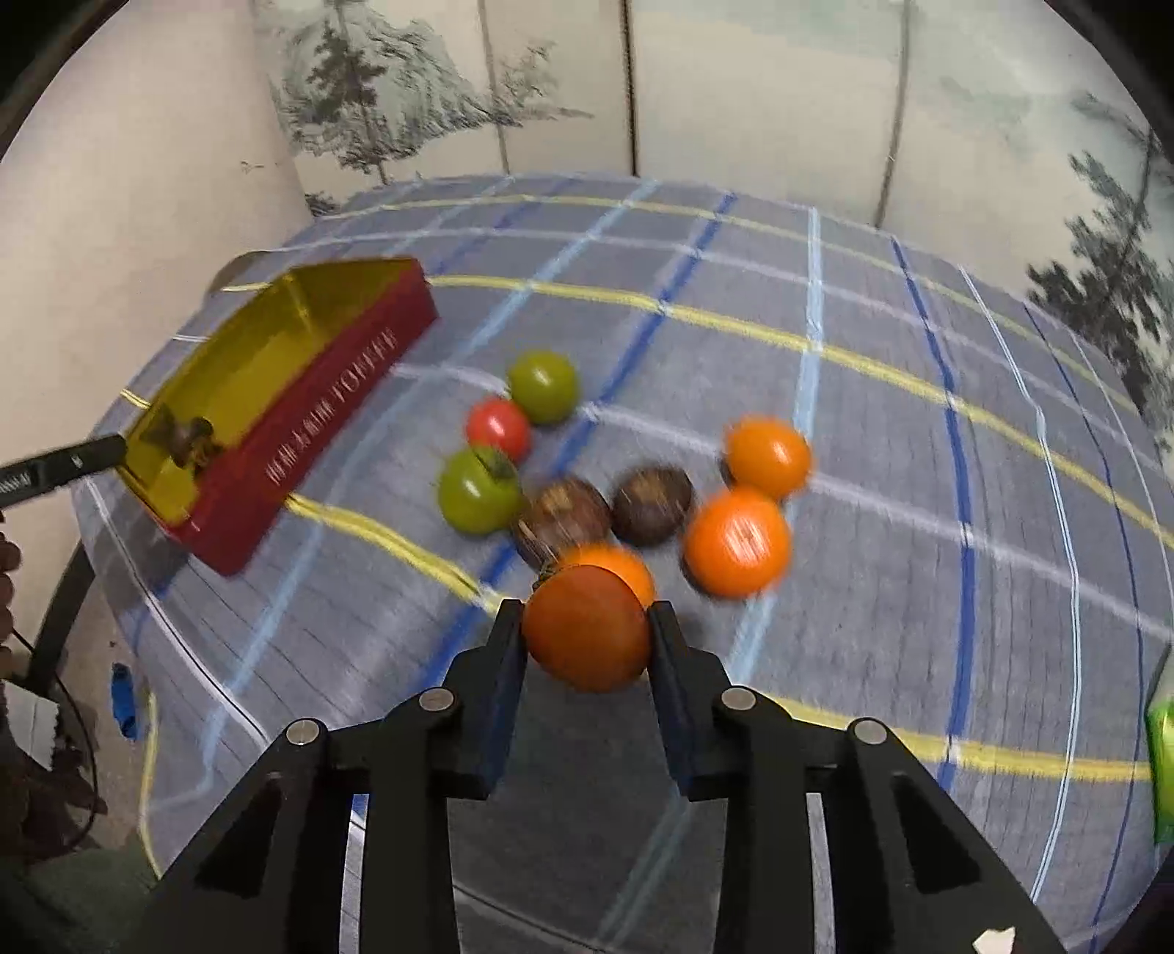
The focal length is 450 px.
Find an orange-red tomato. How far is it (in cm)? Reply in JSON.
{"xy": [588, 632], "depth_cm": 9.7}
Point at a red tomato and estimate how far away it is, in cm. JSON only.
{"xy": [500, 428], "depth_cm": 19.5}
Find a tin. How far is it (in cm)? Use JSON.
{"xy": [331, 382], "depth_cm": 22.1}
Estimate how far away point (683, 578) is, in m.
0.174
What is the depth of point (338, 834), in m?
0.051
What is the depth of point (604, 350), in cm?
25.8
